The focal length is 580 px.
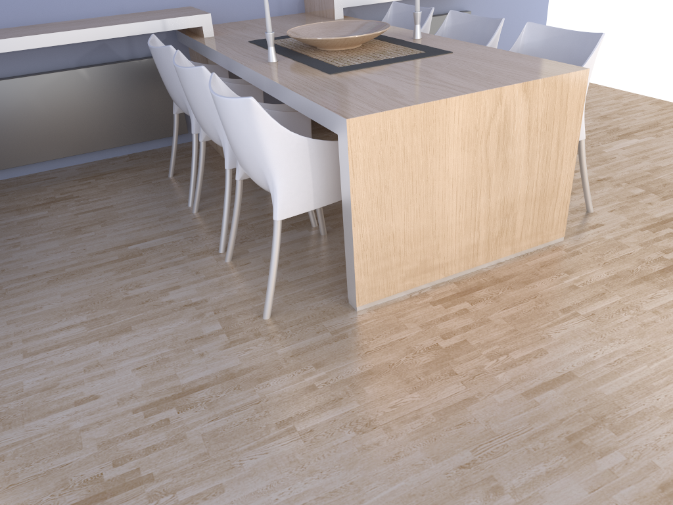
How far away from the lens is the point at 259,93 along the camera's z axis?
2.83 m

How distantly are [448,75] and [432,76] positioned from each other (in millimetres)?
62

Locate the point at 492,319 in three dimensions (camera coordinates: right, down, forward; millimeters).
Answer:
(546, 236, 2038)

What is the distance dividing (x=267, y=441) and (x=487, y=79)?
56.4 inches

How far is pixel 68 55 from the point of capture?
11.3ft

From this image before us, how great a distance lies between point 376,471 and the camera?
151 centimetres

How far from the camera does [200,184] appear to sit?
2.90 meters

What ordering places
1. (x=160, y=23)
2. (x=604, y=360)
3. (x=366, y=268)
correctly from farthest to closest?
(x=160, y=23)
(x=366, y=268)
(x=604, y=360)

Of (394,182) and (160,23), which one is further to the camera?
(160,23)

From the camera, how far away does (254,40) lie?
10.1 feet

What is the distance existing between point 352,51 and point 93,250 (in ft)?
4.91

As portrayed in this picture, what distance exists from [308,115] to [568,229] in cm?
130

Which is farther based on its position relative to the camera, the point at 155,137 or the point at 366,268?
the point at 155,137

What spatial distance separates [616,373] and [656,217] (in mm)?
1154

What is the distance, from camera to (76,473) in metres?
1.56

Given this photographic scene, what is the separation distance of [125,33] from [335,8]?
4.10ft

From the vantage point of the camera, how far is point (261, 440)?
163cm

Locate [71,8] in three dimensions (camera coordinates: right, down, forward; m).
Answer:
(-1.52, -1.40, 3.34)

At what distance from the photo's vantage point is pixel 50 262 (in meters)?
2.61

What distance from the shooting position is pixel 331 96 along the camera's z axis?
2.02 m

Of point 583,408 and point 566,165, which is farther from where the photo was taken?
point 566,165

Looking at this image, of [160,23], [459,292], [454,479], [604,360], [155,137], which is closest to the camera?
[454,479]

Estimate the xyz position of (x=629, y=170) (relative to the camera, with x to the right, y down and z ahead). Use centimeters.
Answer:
(156, -43, 309)
